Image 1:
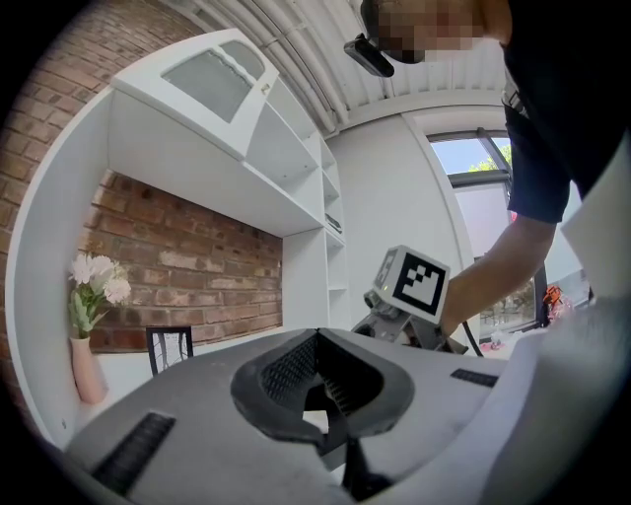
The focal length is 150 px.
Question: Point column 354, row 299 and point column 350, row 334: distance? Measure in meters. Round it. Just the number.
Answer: 1.13

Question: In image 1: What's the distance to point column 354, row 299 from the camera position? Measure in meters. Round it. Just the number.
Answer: 1.14

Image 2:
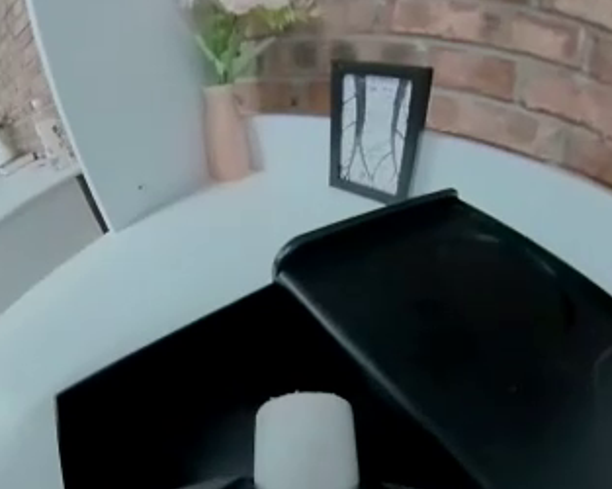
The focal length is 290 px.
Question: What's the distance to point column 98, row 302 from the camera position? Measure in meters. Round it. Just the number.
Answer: 0.24

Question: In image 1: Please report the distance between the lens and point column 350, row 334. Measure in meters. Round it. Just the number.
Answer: 0.09

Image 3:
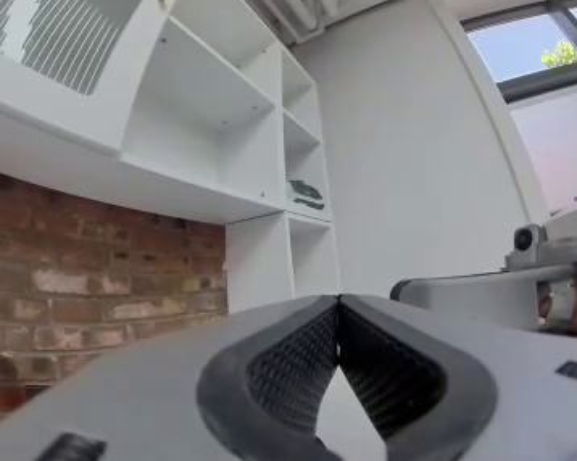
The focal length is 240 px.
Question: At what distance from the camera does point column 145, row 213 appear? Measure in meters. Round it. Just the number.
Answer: 0.66

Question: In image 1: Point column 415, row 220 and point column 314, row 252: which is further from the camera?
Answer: point column 415, row 220

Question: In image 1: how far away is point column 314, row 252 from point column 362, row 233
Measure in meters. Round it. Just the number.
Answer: 0.72

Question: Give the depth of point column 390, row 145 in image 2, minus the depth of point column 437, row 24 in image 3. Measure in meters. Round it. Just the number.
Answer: -0.64

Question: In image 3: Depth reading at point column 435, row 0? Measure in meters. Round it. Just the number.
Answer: 0.96

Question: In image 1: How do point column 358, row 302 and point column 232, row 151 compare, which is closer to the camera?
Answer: point column 232, row 151

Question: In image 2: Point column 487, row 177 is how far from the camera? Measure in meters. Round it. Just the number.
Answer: 0.32

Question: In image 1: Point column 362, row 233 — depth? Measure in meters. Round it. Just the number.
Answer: 1.22

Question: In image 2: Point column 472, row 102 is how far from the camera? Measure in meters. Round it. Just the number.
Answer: 0.36

